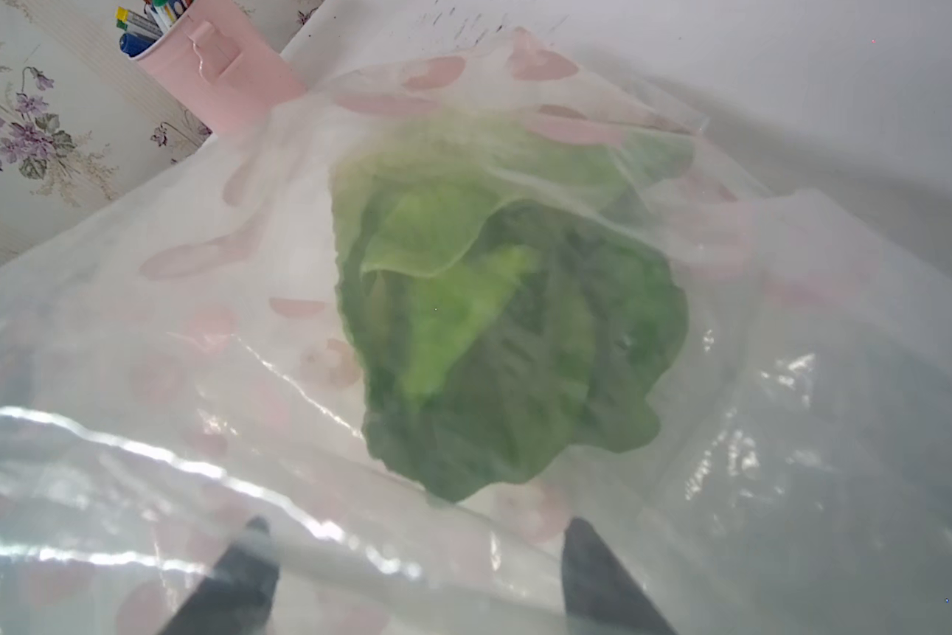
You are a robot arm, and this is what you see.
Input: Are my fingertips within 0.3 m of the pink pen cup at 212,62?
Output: no
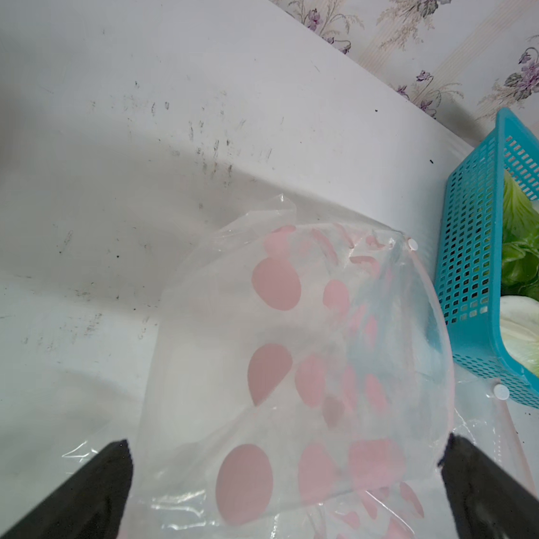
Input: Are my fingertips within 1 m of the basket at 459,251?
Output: yes
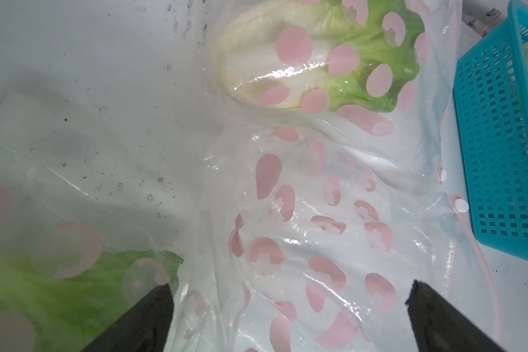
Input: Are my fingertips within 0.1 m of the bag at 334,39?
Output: no
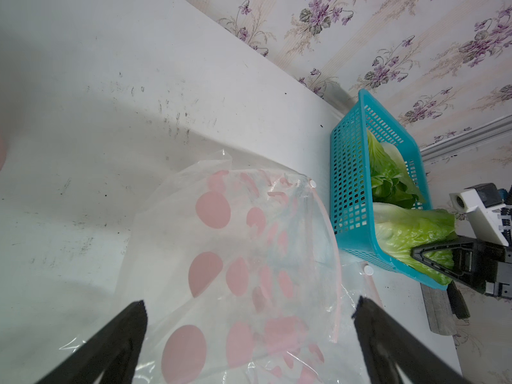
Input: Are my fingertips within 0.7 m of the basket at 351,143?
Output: yes
